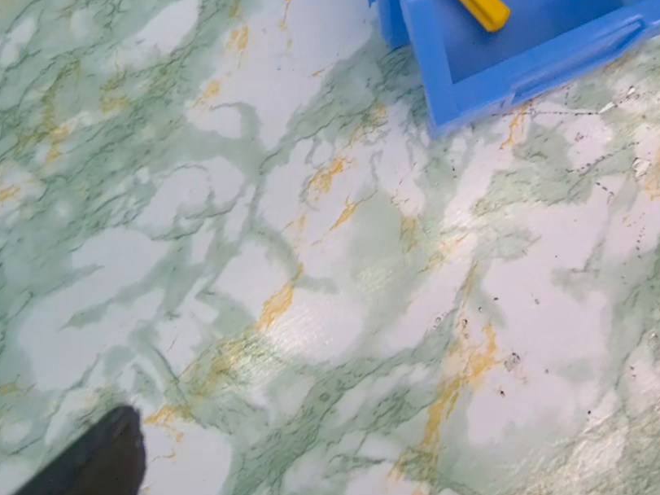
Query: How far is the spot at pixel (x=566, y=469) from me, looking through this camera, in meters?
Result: 0.290 m, roughly.
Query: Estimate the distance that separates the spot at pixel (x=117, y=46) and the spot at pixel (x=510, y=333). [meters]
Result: Best guess: 0.270 m.
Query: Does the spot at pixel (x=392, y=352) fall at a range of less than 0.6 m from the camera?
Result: yes
